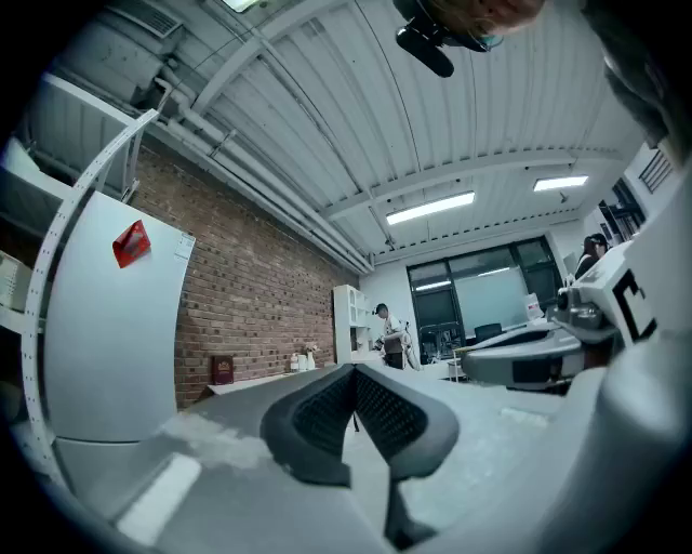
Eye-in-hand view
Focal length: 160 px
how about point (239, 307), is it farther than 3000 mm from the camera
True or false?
false

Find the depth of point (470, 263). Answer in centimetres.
315.4 cm

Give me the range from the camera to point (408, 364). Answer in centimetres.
221.9 cm

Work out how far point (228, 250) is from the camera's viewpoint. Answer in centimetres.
124.9 cm

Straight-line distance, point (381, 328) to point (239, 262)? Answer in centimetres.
267.5 cm

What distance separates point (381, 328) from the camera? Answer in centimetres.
313.3 cm

